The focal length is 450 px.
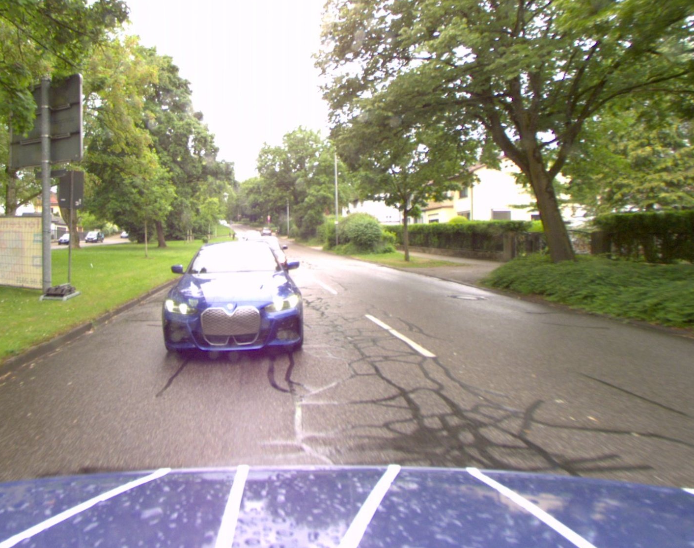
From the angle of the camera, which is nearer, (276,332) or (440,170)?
(276,332)

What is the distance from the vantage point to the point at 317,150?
4961 centimetres

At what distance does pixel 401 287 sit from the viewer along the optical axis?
1436cm

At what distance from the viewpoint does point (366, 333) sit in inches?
300

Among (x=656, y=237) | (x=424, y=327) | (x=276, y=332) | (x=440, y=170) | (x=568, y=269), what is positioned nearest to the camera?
(x=276, y=332)

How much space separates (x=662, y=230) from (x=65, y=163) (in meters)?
16.3

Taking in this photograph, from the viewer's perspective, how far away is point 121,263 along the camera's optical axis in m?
19.6

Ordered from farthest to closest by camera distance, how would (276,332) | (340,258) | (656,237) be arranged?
(340,258), (656,237), (276,332)

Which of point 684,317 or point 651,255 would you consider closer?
point 684,317

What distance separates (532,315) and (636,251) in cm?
855

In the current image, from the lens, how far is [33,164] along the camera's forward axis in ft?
30.2

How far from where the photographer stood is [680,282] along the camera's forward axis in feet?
33.5

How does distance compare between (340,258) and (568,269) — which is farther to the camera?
(340,258)

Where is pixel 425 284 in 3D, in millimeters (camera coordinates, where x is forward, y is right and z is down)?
(15303, 2261, 286)

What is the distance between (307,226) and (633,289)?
43.2 m

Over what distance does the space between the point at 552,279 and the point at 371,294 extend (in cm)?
413

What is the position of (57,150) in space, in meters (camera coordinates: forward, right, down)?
(8.99, -6.69, -2.84)

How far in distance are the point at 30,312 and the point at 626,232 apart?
1696 centimetres

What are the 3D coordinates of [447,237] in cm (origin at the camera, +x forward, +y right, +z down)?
(2792, 538, -217)

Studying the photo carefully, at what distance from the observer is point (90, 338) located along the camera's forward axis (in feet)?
23.3

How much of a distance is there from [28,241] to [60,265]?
990 cm

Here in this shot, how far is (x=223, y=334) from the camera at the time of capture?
17.1 ft

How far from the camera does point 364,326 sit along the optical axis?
8.13 m
